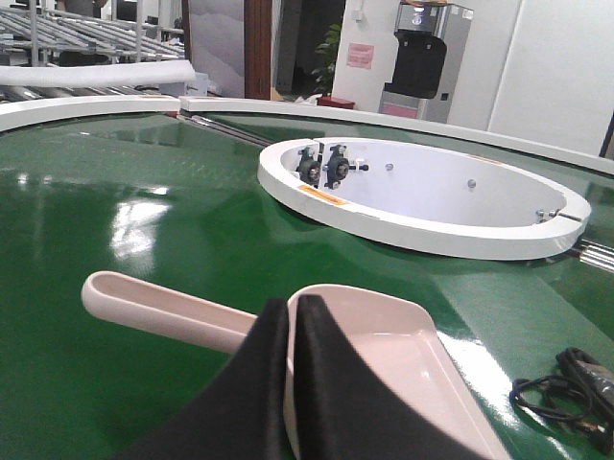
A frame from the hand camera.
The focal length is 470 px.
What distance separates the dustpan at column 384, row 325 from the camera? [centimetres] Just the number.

42.8

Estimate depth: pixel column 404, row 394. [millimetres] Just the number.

362

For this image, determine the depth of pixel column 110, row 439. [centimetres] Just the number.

29.4

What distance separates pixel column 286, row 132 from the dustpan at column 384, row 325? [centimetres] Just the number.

96.2

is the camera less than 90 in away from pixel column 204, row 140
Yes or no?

yes

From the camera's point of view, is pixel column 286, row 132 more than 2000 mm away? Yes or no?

no

